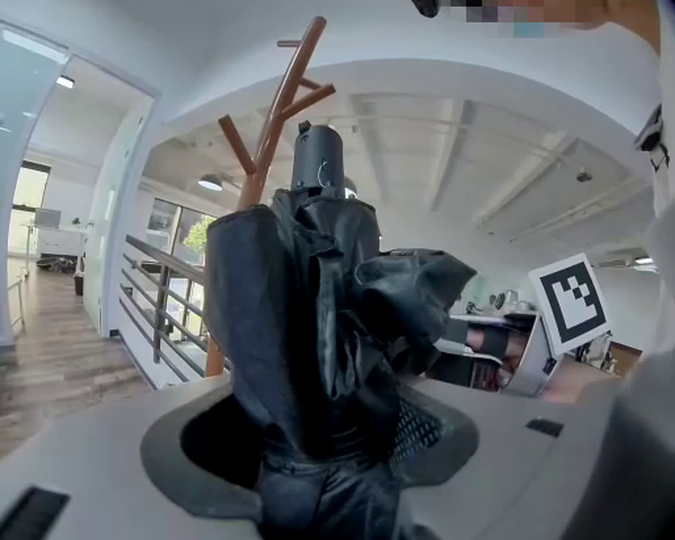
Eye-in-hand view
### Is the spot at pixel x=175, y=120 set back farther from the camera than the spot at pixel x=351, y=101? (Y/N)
N

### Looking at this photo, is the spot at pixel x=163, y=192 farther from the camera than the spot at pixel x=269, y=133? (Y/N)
Y

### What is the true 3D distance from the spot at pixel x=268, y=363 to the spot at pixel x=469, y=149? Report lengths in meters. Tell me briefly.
My estimate is 4.36 meters.

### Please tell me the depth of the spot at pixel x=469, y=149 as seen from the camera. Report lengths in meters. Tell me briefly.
It's about 2.98 meters away.

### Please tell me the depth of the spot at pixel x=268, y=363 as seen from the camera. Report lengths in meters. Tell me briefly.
I'd estimate 0.06 meters.

